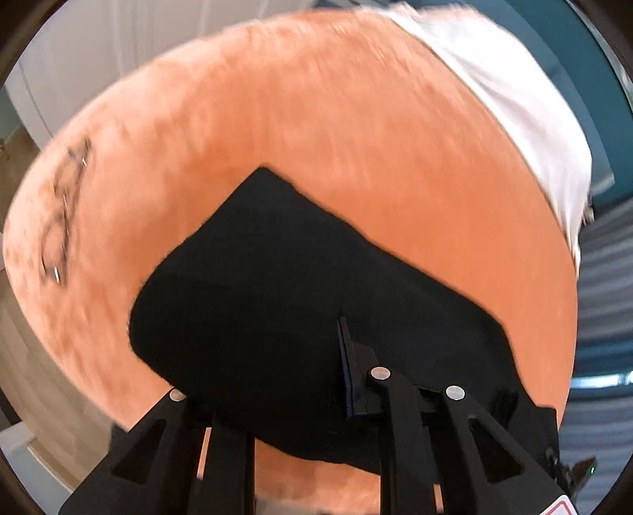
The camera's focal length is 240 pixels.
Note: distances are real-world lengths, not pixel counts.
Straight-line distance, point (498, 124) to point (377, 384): 106 centimeters.
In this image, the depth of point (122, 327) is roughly 13 centimeters.
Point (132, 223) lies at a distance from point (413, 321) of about 23 centimeters.
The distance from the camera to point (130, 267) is 14 centimeters.
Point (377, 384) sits 8 centimeters from the camera.
